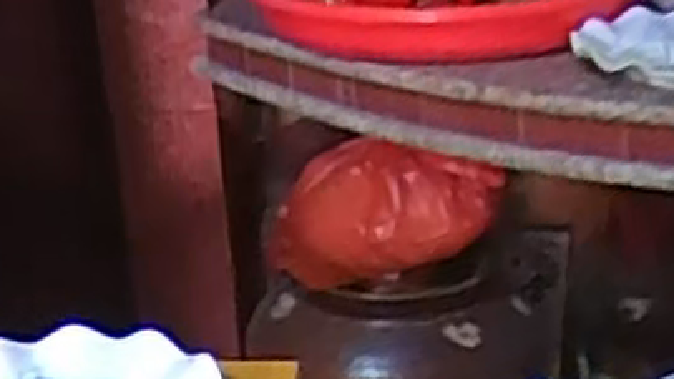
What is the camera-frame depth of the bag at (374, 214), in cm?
119.2
